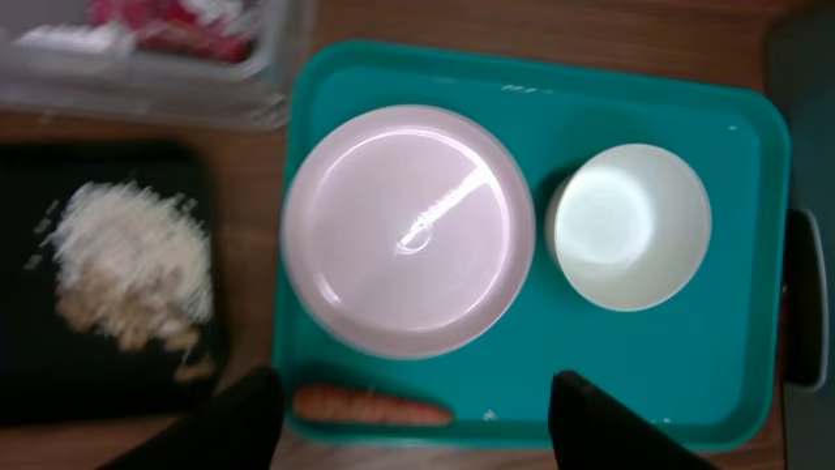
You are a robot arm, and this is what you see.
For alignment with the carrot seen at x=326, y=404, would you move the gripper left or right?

left

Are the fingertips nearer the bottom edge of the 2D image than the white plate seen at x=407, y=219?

yes

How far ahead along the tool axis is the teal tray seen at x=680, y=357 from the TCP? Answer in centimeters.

approximately 21.1 cm

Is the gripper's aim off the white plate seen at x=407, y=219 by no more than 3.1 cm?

no

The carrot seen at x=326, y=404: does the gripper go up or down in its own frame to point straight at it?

down

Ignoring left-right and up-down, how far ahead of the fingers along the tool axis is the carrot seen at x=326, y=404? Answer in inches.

approximately 5.9 in

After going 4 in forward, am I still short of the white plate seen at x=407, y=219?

yes

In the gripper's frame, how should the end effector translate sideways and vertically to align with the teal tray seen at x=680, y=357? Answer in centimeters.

22.7 cm right, 18.2 cm down

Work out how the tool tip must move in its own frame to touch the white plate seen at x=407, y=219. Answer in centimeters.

0.9 cm left, 6.3 cm down, 23.4 cm forward

